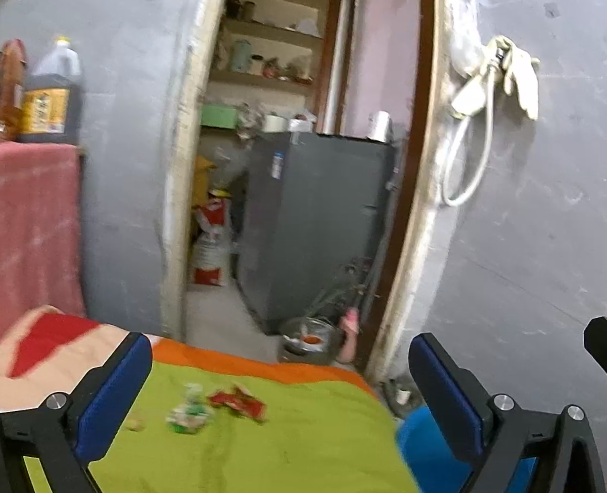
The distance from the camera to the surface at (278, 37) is 172.5 centimeters.
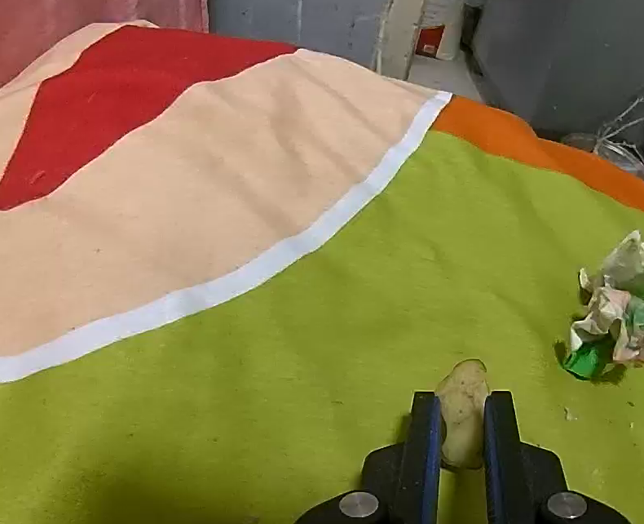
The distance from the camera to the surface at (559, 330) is 15.8 centimeters.
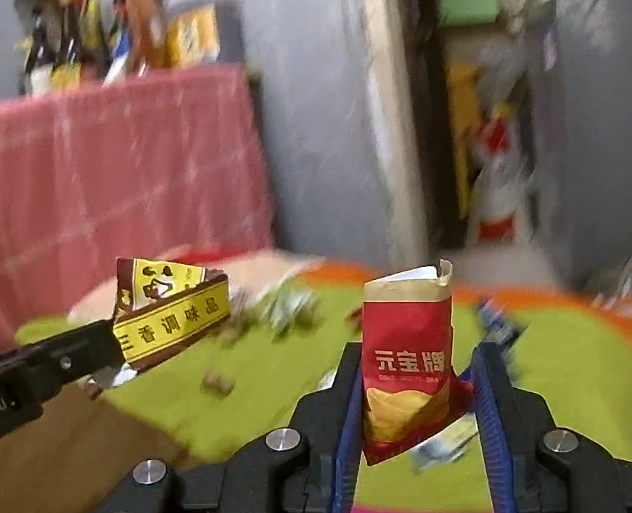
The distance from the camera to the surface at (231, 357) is 35.3 centimeters.
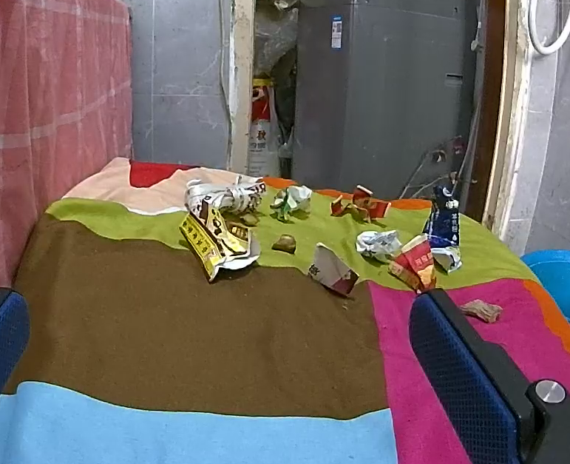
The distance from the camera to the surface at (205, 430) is 21.1 centimeters.
